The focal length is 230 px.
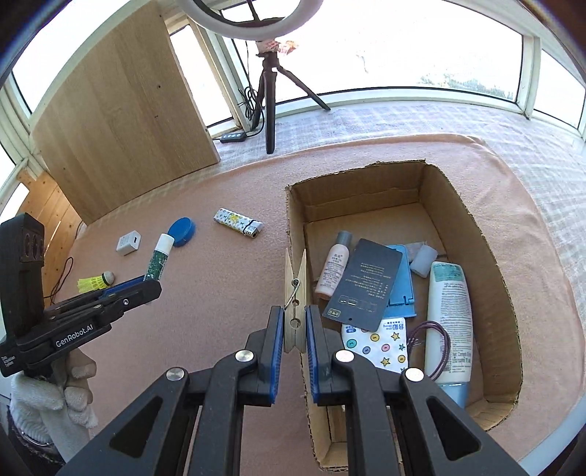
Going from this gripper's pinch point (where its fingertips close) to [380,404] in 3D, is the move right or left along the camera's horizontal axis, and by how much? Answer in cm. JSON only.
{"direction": "right", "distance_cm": 2.4}

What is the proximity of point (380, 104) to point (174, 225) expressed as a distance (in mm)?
506

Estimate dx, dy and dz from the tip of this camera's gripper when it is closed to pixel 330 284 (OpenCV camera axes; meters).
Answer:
(0.032, -0.009, 0.075)

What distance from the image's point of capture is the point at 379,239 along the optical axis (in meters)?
0.238

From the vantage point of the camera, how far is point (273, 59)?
0.946 ft

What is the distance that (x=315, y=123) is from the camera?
0.414 meters

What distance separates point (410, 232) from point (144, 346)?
37.4 centimetres

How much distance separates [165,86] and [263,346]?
45.8 cm

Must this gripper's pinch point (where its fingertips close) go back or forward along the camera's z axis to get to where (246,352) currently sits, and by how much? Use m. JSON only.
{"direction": "back", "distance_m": 0.050}

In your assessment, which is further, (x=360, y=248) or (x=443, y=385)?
(x=360, y=248)

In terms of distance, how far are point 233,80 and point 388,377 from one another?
0.528 metres

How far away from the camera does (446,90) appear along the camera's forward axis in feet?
1.262

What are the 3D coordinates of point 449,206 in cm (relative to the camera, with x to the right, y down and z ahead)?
(16.1, -5.0, 19.1)

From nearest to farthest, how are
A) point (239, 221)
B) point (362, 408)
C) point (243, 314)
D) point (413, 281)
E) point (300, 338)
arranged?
point (362, 408)
point (300, 338)
point (413, 281)
point (243, 314)
point (239, 221)

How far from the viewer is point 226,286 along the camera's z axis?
10.34 inches

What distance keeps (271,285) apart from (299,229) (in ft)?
0.225

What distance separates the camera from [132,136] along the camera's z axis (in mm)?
344

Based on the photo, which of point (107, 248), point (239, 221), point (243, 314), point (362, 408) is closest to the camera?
point (362, 408)

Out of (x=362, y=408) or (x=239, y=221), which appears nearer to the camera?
(x=362, y=408)

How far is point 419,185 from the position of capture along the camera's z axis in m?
0.231

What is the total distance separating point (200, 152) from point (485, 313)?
0.512 m

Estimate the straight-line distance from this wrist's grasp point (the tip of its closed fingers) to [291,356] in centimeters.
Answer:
9.7

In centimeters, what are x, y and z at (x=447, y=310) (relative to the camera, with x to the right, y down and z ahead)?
(13.0, 4.7, 15.5)

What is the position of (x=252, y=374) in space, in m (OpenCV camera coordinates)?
(-0.015, 0.043, 0.072)

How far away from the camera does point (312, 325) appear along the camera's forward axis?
0.323ft

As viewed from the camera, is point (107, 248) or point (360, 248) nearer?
point (360, 248)

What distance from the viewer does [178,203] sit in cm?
38.3
